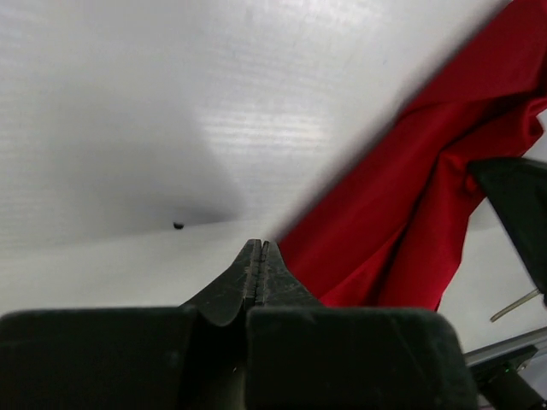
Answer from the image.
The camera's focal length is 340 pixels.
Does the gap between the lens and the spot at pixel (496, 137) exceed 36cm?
nope
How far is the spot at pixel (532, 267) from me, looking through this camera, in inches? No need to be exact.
7in
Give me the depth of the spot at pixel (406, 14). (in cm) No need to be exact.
14cm
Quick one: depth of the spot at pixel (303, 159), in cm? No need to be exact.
16cm
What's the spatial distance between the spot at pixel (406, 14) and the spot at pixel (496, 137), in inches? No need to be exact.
3in
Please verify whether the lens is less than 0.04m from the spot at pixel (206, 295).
nope
